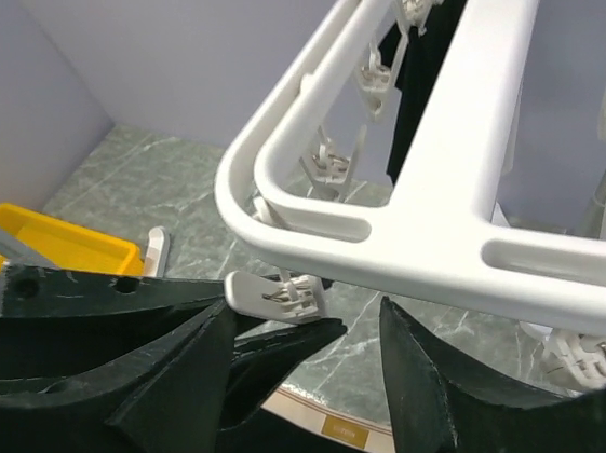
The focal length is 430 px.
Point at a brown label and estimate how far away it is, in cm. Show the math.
Pixel: (337, 428)
Edges: (324, 423), (366, 439)
Span in the image = √((366 − 324)² + (439 − 423)²) = 45 px
Real span ≈ 5.5 cm
Distance = focal length × real span ÷ span in the image = 430 × 5.5 ÷ 45 = 52.6 cm
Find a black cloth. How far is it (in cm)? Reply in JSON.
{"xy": [418, 78], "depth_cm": 31.9}
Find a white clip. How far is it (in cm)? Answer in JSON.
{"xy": [288, 301], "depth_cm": 15.9}
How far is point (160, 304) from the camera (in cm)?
16.2
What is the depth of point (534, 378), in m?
0.513
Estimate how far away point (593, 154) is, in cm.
49.4
